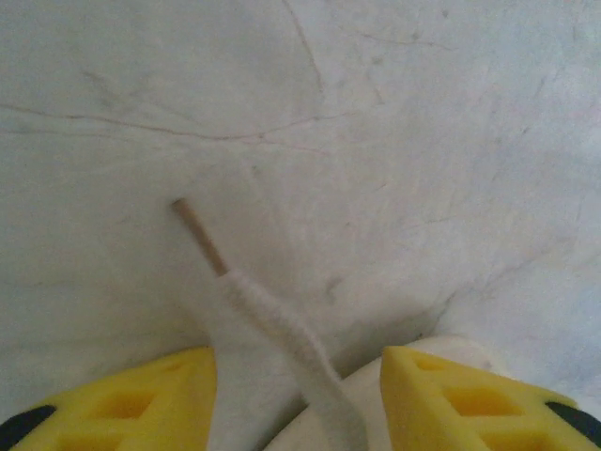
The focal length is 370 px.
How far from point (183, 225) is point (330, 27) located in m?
0.051

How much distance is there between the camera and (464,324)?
15.9 cm

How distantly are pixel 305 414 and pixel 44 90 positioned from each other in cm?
10.7

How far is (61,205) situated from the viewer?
63 mm

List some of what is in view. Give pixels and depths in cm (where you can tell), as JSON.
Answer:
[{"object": "white lace", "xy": [272, 324]}, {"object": "bare table", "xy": [423, 141], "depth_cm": 10.2}]

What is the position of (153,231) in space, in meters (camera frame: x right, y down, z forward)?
(-0.028, 0.001, 0.074)

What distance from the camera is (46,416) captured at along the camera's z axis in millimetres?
61

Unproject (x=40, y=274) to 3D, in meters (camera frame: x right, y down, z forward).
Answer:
(-0.046, 0.009, 0.066)

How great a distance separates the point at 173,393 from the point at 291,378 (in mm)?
51

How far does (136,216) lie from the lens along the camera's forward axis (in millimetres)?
71

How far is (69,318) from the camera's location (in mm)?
72

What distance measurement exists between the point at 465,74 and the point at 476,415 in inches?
3.34

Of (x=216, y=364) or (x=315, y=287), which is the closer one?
(x=216, y=364)

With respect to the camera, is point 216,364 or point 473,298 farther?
point 473,298

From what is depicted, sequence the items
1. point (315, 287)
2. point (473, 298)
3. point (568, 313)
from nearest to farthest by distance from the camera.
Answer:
point (315, 287) < point (473, 298) < point (568, 313)

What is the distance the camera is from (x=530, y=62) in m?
0.112

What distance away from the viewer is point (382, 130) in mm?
93

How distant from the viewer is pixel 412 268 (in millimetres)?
123
